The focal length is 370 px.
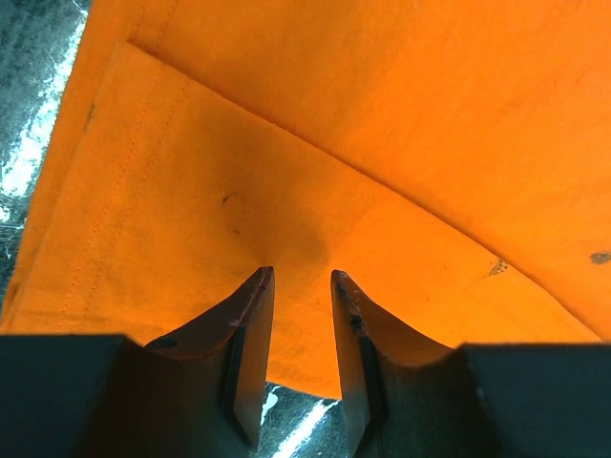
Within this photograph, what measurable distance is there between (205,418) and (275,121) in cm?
10.2

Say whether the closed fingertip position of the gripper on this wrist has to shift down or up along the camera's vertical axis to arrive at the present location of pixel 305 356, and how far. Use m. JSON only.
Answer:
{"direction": "down", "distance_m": 0.042}

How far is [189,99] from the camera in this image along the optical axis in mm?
122

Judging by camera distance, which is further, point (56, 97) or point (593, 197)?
point (593, 197)

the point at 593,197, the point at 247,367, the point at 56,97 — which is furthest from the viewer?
the point at 593,197

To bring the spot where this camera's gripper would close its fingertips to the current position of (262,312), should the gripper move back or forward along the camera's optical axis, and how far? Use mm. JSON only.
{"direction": "back", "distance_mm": 38}

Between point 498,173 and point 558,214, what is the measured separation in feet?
0.176

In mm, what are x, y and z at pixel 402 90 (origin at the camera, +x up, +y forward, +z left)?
(55, 142, -37)

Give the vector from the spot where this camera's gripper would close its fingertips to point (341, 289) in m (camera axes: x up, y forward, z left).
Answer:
(0.001, -0.030, -0.013)

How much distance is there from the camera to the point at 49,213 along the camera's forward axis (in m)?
0.125

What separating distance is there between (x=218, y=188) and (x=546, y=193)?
163mm

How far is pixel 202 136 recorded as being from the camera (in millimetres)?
128

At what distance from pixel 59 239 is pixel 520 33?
0.630ft

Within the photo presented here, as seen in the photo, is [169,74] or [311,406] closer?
[169,74]

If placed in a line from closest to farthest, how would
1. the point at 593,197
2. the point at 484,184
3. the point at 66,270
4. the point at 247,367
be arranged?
the point at 247,367 < the point at 66,270 < the point at 484,184 < the point at 593,197

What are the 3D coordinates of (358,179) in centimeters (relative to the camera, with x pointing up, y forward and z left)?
(2.2, 15.3, -2.1)

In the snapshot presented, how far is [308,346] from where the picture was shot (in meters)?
0.181

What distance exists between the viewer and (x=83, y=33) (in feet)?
0.353

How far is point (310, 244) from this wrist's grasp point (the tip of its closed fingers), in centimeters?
1.7

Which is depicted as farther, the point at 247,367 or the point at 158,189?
the point at 158,189

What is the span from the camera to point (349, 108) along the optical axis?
0.458ft

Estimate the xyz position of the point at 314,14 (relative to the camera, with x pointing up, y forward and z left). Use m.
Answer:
(0.072, 0.122, -0.003)

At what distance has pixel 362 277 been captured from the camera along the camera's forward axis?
17.4cm

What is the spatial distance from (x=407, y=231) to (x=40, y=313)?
152 millimetres

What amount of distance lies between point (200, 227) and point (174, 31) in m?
0.066

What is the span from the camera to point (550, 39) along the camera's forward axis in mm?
153

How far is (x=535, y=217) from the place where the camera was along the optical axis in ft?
0.631
